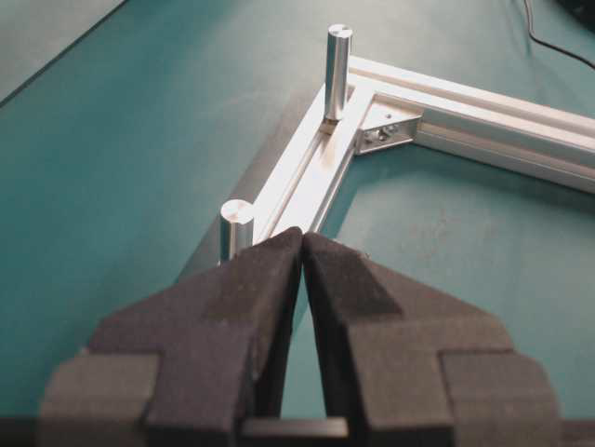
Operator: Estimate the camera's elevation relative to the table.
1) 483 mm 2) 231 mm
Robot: 2) 231 mm
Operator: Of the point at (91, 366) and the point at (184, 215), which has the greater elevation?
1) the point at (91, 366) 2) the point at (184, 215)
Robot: 1) the point at (91, 366)
